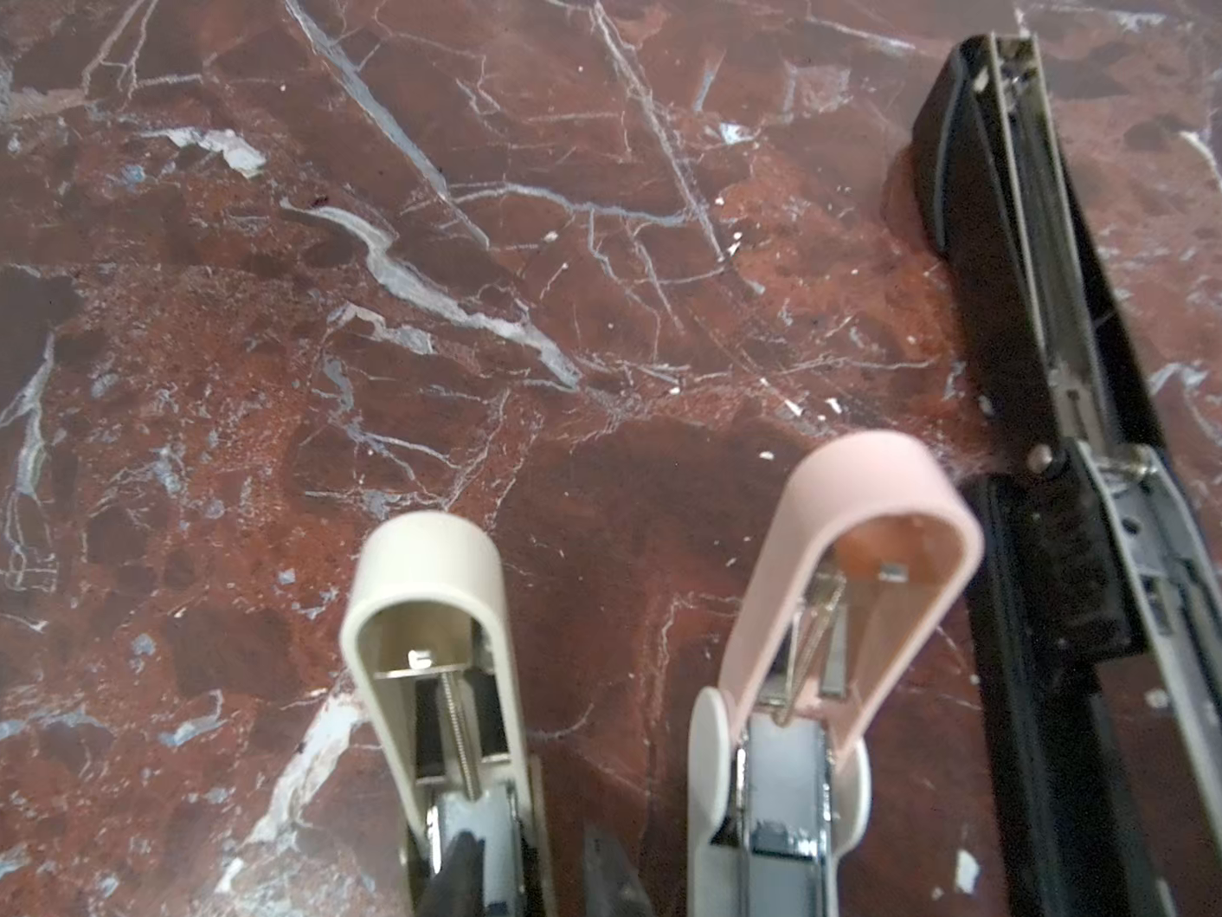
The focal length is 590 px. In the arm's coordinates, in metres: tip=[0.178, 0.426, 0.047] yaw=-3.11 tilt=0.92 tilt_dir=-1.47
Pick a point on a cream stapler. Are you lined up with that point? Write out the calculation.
Cream stapler: at (429, 556)
Where the gripper would land if lowered vertically: (527, 854)
Error right in the picture ≈ -0.009 m
Error up in the picture ≈ 0.034 m
Picture right, in the arm's axes = (cos(yaw), sin(yaw)) = (cos(-3.11), sin(-3.11)) = (-1.000, -0.032)
Picture up, in the arm's axes = (-sin(yaw), cos(yaw)) = (0.032, -1.000)
Move = error right × picture right + error up × picture up = -0.009 × (-1.000, -0.032) + 0.034 × (0.032, -1.000) = (0.010, -0.034) m
Goal = tip + move = (0.178, 0.426) + (0.010, -0.034) = (0.188, 0.392) m
Distance to move = √(0.010² + (-0.034)²) = 0.035 m
Lined up (within 0.02 m)? 0.035 ≥ 0.02, so no
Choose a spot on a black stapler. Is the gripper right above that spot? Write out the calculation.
Black stapler: at (1037, 577)
Where the gripper would land if lowered vertically: (527, 854)
Error right in the picture ≈ 0.114 m
Error up in the picture ≈ 0.050 m
Picture right, in the arm's axes = (cos(yaw), sin(yaw)) = (cos(-3.11), sin(-3.11)) = (-1.000, -0.032)
Picture up, in the arm's axes = (-sin(yaw), cos(yaw)) = (0.032, -1.000)
Move = error right × picture right + error up × picture up = 0.114 × (-1.000, -0.032) + 0.050 × (0.032, -1.000) = (-0.112, -0.054) m
Goal = tip + move = (0.178, 0.426) + (-0.112, -0.054) = (0.066, 0.372) m
Distance to move = √((-0.112)² + (-0.054)²) = 0.124 m
Lined up (within 0.02 m)? 0.124 ≥ 0.02, so no
